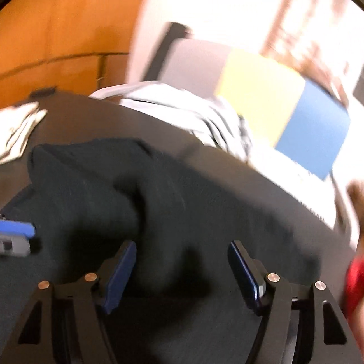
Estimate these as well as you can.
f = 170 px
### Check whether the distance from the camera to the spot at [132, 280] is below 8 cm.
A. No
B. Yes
A. No

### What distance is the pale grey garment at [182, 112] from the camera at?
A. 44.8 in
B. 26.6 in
B. 26.6 in

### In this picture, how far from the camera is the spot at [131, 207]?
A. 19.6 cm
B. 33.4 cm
A. 19.6 cm

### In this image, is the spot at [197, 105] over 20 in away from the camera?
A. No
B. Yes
B. Yes

